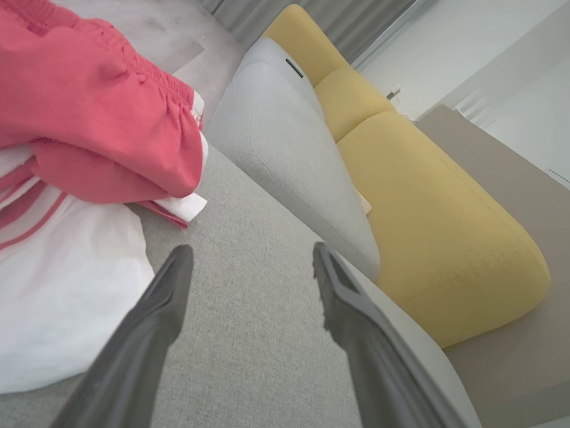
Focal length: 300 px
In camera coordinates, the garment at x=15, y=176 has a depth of 5.3 inches.
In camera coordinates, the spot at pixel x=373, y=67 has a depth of 118.8 inches.
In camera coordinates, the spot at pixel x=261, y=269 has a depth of 12.4 inches.
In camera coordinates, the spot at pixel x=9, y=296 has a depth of 5.1 inches.
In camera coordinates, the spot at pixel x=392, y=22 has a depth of 134.4 inches.
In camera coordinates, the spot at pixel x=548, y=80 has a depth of 67.0 inches.
